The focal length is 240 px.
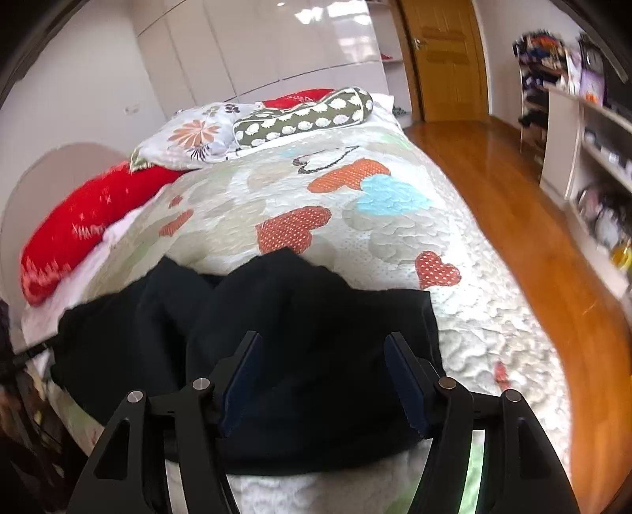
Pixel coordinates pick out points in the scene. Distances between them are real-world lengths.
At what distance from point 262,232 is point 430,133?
2256 mm

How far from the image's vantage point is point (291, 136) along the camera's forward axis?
1.957ft

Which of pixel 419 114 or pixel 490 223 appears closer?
pixel 490 223

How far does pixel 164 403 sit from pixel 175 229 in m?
0.430

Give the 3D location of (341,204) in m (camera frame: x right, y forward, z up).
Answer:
(0.023, 0.280, 0.081)

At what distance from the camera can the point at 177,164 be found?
2.111ft

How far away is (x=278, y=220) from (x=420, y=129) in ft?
7.757

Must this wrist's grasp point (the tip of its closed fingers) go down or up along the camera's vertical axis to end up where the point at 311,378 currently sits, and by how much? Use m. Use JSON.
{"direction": "down", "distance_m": 0.026}

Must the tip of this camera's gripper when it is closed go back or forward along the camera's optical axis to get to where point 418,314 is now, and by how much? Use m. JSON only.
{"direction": "forward", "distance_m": 0.022}

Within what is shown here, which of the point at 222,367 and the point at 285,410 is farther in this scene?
the point at 285,410

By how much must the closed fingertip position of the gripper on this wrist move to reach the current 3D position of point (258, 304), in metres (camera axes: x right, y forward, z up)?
(-0.045, 0.036, 0.015)

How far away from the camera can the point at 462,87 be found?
1.712m

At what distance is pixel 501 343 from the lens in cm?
14.0

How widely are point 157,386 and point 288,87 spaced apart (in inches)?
86.17

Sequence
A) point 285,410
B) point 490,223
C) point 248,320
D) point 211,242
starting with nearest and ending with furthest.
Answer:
point 285,410, point 248,320, point 211,242, point 490,223

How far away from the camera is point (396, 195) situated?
0.272 metres

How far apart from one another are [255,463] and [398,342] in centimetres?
11.3

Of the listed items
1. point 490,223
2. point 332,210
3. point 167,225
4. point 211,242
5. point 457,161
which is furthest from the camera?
point 457,161

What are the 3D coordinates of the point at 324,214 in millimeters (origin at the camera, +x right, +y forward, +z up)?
(3, 277, 68)

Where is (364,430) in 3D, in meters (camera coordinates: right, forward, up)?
(0.024, 0.114, -0.088)

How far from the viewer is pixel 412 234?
0.227 m

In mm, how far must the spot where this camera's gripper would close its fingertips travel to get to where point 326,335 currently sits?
22

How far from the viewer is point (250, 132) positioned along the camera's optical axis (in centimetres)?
60.3

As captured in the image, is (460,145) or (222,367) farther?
(460,145)

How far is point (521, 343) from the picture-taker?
0.453 ft

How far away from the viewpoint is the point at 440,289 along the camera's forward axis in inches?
7.10

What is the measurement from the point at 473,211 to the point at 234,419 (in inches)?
50.89
